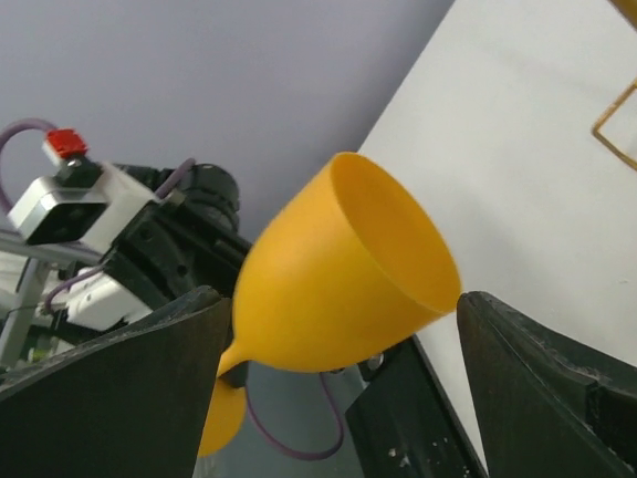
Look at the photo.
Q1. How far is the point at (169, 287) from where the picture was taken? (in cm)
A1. The camera is 31.6 cm from the point at (169, 287).

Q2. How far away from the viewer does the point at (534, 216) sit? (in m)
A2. About 0.431 m from the camera.

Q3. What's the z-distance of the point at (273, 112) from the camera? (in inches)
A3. That's 29.3 in.

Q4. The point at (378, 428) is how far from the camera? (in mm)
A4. About 533 mm from the camera.

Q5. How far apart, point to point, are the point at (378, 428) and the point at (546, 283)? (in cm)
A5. Roughly 25.4 cm in a straight line.

